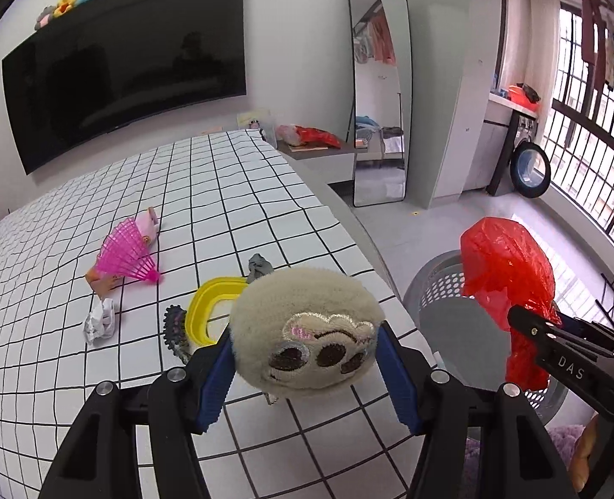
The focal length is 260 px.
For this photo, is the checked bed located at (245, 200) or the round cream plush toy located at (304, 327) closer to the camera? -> Looks like the round cream plush toy.
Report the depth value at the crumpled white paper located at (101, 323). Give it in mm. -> Roughly 181 mm from the viewpoint.
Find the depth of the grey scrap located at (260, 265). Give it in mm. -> Close to 236 mm.
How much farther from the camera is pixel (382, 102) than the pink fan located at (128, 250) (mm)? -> 1125 mm, approximately.
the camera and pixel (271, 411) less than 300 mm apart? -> Yep
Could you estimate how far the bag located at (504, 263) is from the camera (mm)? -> Around 164 mm.
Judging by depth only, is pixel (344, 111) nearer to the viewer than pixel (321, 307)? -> Nope
